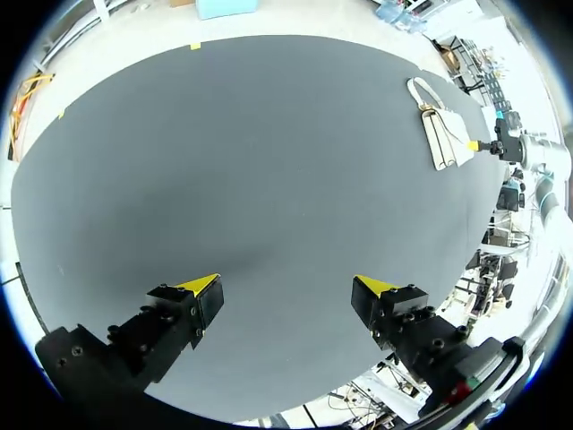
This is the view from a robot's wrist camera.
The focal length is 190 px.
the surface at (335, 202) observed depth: 9 inches.
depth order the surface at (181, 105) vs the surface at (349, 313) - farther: The surface at (349, 313).
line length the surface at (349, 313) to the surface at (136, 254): 12 inches.
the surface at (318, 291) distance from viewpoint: 9 inches.
